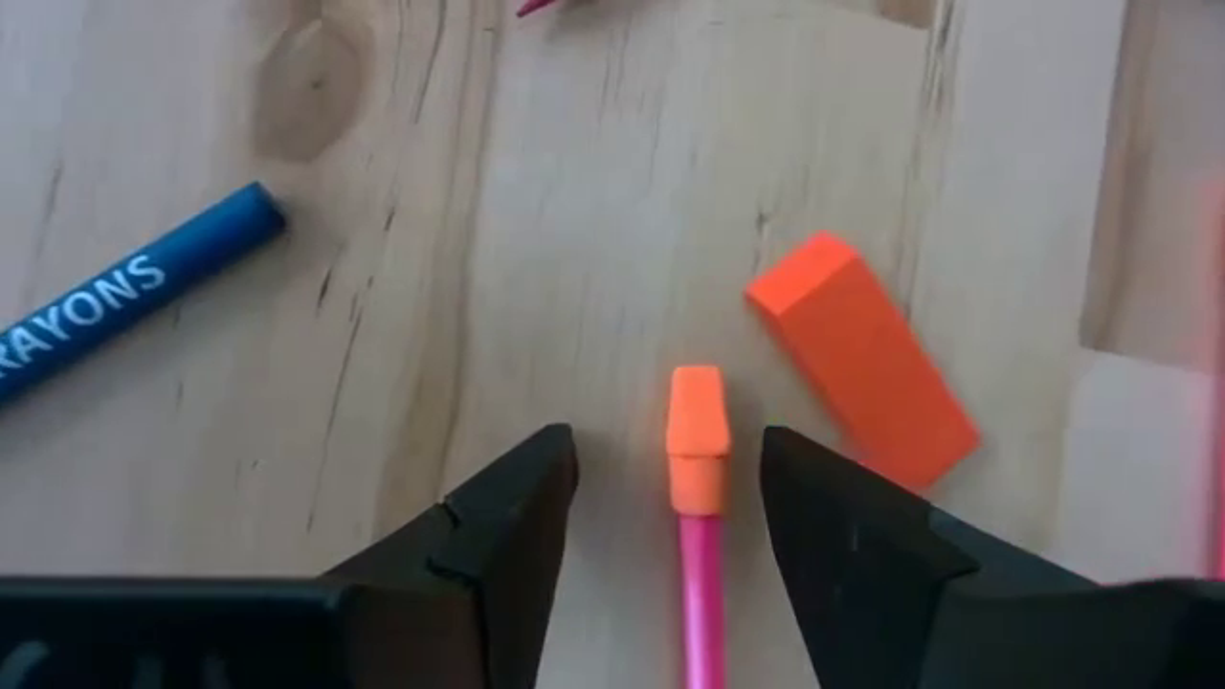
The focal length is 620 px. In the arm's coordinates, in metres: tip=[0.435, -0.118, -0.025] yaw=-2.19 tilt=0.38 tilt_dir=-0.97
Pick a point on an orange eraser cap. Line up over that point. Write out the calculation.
Orange eraser cap: at (697, 437)
Going straight down, the gripper lands at: (674, 458)
Offset right in the picture ~ -0.002 m
Offset up in the picture ~ 0.006 m
Picture right, in the arm's axes = (cos(yaw), sin(yaw)) = (cos(-2.19), sin(-2.19)) = (-0.580, -0.814)
Picture up, in the arm's axes = (-sin(yaw), cos(yaw)) = (0.814, -0.580)
Move = offset right * picture right + offset up * picture up = -0.002 * (-0.580, -0.814) + 0.006 * (0.814, -0.580) = (0.006, -0.002) m
Goal = tip + move = (0.435, -0.118) + (0.006, -0.002) = (0.441, -0.120) m
Length of the move = sqrt(0.006**2 + (-0.002)**2) = 0.006 m
Already lined up (within 0.02 m)? 0.006 < 0.02, so yes
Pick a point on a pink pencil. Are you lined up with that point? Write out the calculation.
Pink pencil: at (699, 575)
Going straight down, the gripper lands at: (674, 458)
Offset right in the picture ~ -0.002 m
Offset up in the picture ~ -0.013 m
Picture right, in the arm's axes = (cos(yaw), sin(yaw)) = (cos(-2.19), sin(-2.19)) = (-0.580, -0.814)
Picture up, in the arm's axes = (-sin(yaw), cos(yaw)) = (0.814, -0.580)
Move = offset right * picture right + offset up * picture up = -0.002 * (-0.580, -0.814) + (-0.013) * (0.814, -0.580) = (-0.009, 0.009) m
Goal = tip + move = (0.435, -0.118) + (-0.009, 0.009) = (0.426, -0.109) m
Length of the move = sqrt((-0.009)**2 + 0.009**2) = 0.013 m
Lined up (within 0.02 m)? 0.013 < 0.02, so yes
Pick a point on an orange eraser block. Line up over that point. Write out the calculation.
Orange eraser block: at (862, 360)
Going straight down, the gripper lands at: (674, 458)
Offset right in the picture ~ 0.027 m
Offset up in the picture ~ 0.017 m
Picture right, in the arm's axes = (cos(yaw), sin(yaw)) = (cos(-2.19), sin(-2.19)) = (-0.580, -0.814)
Picture up, in the arm's axes = (-sin(yaw), cos(yaw)) = (0.814, -0.580)
Move = offset right * picture right + offset up * picture up = 0.027 * (-0.580, -0.814) + 0.017 * (0.814, -0.580) = (-0.002, -0.032) m
Goal = tip + move = (0.435, -0.118) + (-0.002, -0.032) = (0.433, -0.150) m
Length of the move = sqrt((-0.002)**2 + (-0.032)**2) = 0.032 m
Already lined up (within 0.02 m)? 0.032 >= 0.02, so no
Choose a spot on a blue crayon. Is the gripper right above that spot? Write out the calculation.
Blue crayon: at (125, 297)
Going straight down, the gripper lands at: (674, 458)
Offset right in the picture ~ -0.077 m
Offset up in the picture ~ 0.026 m
Picture right, in the arm's axes = (cos(yaw), sin(yaw)) = (cos(-2.19), sin(-2.19)) = (-0.580, -0.814)
Picture up, in the arm's axes = (-sin(yaw), cos(yaw)) = (0.814, -0.580)
Move = offset right * picture right + offset up * picture up = -0.077 * (-0.580, -0.814) + 0.026 * (0.814, -0.580) = (0.066, 0.048) m
Goal = tip + move = (0.435, -0.118) + (0.066, 0.048) = (0.501, -0.070) m
Length of the move = sqrt(0.066**2 + 0.048**2) = 0.082 m
Lined up (within 0.02 m)? 0.082 >= 0.02, so no
